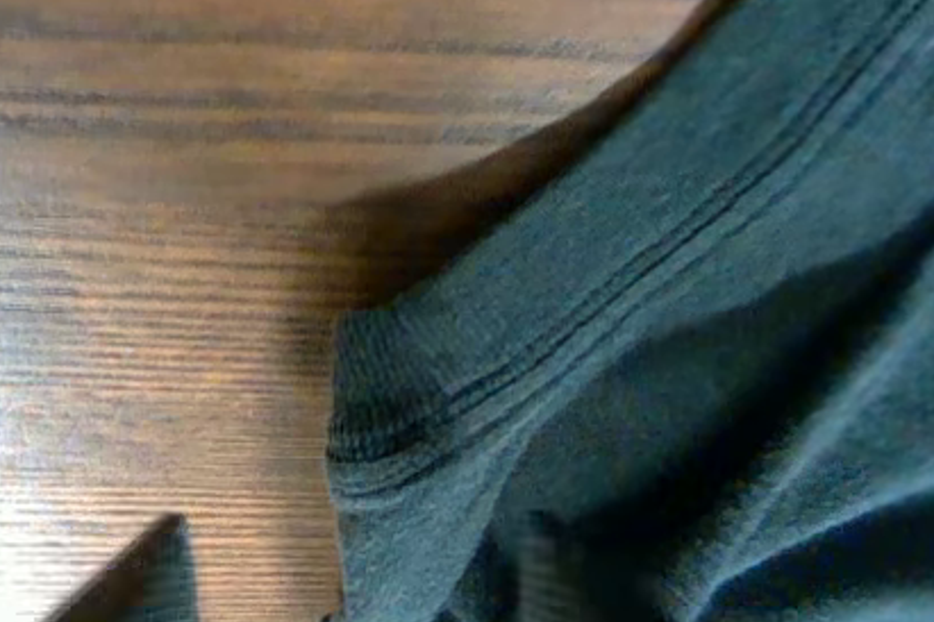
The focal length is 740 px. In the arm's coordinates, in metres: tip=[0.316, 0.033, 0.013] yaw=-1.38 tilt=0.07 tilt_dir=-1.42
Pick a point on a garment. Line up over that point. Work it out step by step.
Garment: pixel (707, 459)
Spot straight below the gripper: (348, 454)
Offset right in the image: about 0.061 m
Offset up in the image: about -0.008 m
Image right, in the arm's axes = (cos(yaw), sin(yaw)) = (cos(-1.38), sin(-1.38)) = (0.190, -0.982)
Image up, in the arm's axes = (-sin(yaw), cos(yaw)) = (0.982, 0.190)
Move = offset right * image right + offset up * image up = 0.061 * (0.190, -0.982) + (-0.008) * (0.982, 0.190) = (0.004, -0.061) m
Target = tip + move = (0.316, 0.033) + (0.004, -0.061) = (0.320, -0.028) m
Length of the move = sqrt(0.004^2 + (-0.061)^2) = 0.061 m
Already lined up (within 0.02 m)? 0.061 >= 0.02, so no
